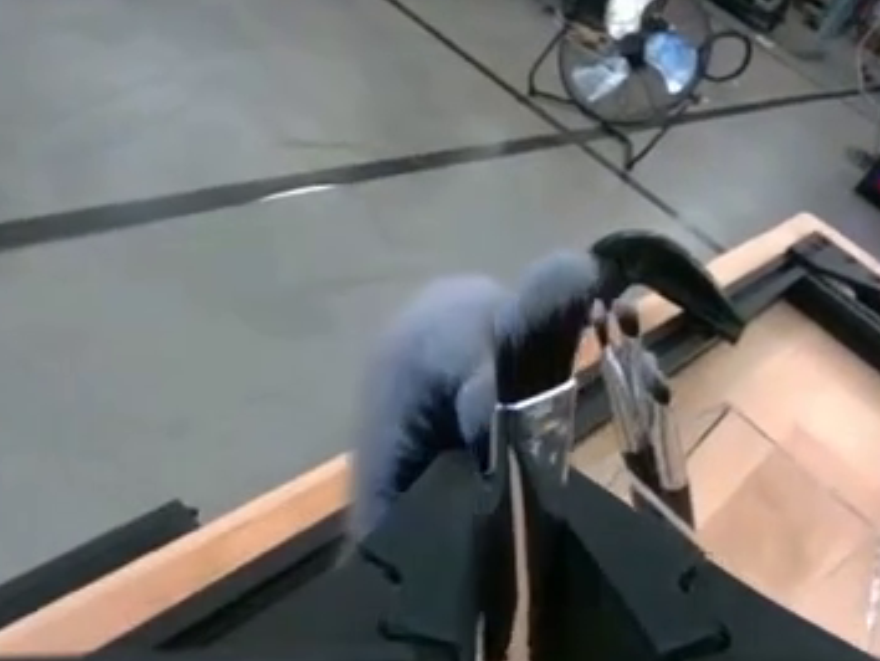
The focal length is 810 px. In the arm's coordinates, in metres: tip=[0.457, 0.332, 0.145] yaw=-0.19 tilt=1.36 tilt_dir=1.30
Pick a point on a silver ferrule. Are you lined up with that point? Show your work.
Silver ferrule: at (538, 428)
Where the gripper would land if lowered straight down: (516, 490)
Offset right in the image: about -0.003 m
Offset up in the image: about -0.002 m
Image right, in the arm's axes = (cos(yaw), sin(yaw)) = (cos(-0.19), sin(-0.19)) = (0.982, -0.189)
Image up, in the arm's axes = (-sin(yaw), cos(yaw)) = (0.189, 0.982)
Move = offset right * image right + offset up * image up = -0.003 * (0.982, -0.189) + (-0.002) * (0.189, 0.982) = (-0.003, -0.001) m
Goal = tip + move = (0.457, 0.332) + (-0.003, -0.001) = (0.454, 0.331) m
Distance to move = sqrt((-0.003)^2 + (-0.001)^2) = 0.003 m
Lined up (within 0.02 m)? 0.003 < 0.02, so yes
